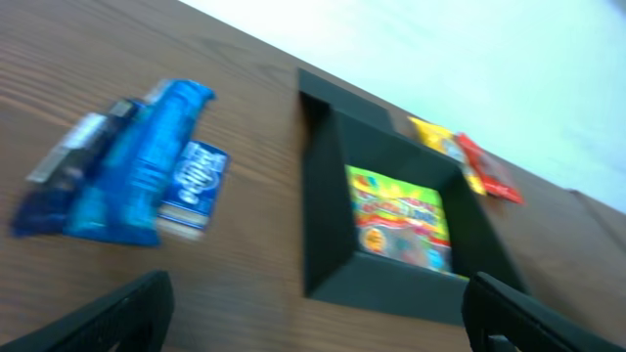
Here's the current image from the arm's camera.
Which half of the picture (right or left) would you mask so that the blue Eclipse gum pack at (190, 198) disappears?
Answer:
left
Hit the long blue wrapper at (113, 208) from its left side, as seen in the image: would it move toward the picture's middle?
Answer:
yes
